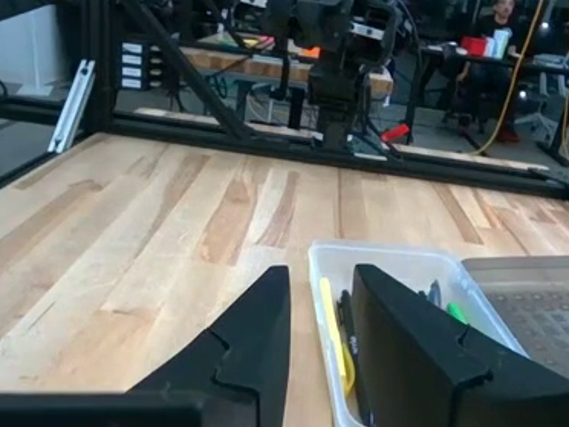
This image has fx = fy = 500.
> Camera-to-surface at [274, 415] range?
0.07 meters
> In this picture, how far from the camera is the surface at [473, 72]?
3.82 meters
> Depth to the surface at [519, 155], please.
3.68 meters
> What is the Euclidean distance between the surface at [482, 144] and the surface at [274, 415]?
4.09 meters
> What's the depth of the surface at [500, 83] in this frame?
3.83 meters
